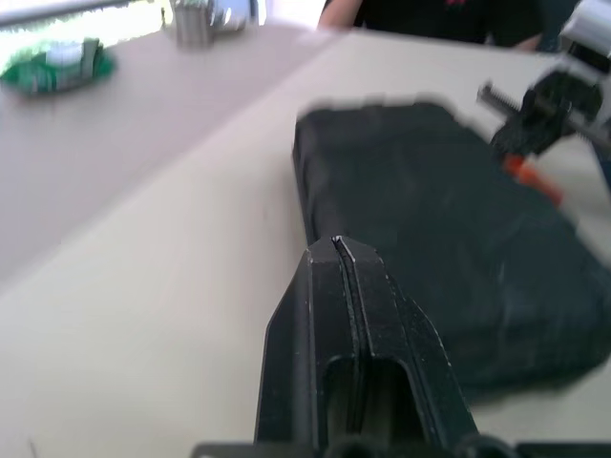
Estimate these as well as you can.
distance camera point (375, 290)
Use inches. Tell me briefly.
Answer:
That's 2.7 inches.
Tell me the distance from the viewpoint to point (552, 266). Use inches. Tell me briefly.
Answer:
Roughly 6.8 inches from the viewpoint.
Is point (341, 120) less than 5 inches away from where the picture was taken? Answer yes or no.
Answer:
No.
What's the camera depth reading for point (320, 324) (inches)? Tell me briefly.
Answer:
Its depth is about 2.4 inches.
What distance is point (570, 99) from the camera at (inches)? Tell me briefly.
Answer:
It's 10.2 inches away.
